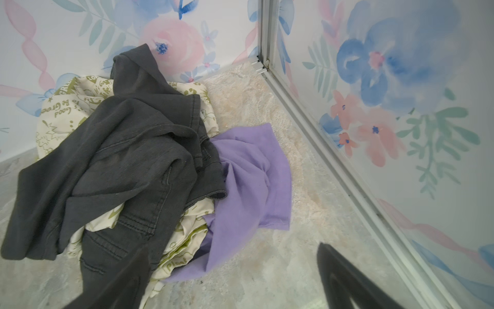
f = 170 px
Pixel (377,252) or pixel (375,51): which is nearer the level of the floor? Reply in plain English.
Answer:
It's pixel (377,252).
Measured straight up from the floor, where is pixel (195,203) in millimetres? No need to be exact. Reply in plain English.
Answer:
It's 78 millimetres up.
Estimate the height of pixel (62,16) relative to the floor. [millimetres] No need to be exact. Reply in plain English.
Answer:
Its height is 183 millimetres.
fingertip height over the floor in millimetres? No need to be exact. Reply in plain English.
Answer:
The drop is 205 millimetres.
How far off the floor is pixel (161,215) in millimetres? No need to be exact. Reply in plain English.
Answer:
Its height is 92 millimetres.
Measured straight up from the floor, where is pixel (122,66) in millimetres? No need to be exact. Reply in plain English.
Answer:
It's 130 millimetres up.
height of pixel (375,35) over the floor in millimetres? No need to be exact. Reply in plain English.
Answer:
Its height is 153 millimetres.
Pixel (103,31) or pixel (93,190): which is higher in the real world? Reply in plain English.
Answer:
It's pixel (103,31).
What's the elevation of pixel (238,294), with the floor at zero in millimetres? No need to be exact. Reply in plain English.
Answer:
It's 0 millimetres up.
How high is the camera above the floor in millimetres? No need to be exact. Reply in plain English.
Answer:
It's 311 millimetres up.
